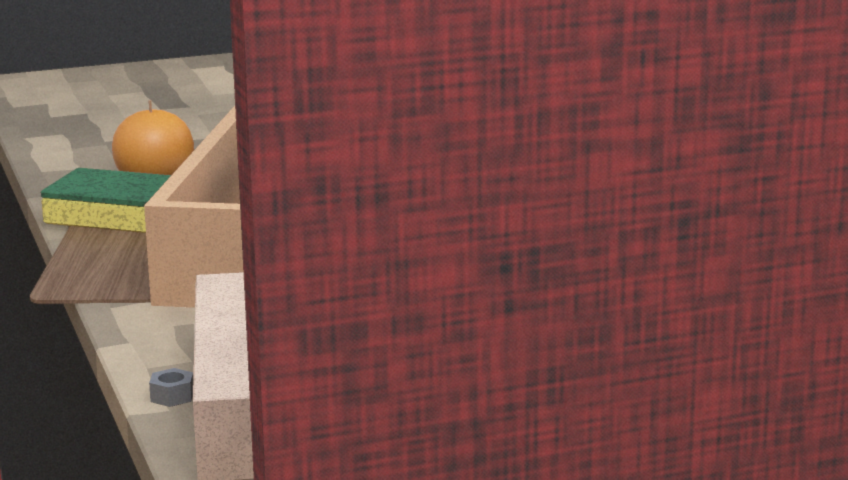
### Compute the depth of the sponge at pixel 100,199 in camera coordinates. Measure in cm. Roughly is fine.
141 cm.

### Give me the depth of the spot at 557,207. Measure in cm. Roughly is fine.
70 cm.

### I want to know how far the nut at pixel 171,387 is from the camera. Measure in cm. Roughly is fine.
111 cm.

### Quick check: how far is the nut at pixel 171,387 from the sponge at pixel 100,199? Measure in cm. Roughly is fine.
34 cm.

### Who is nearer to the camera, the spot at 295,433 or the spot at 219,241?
The spot at 295,433.

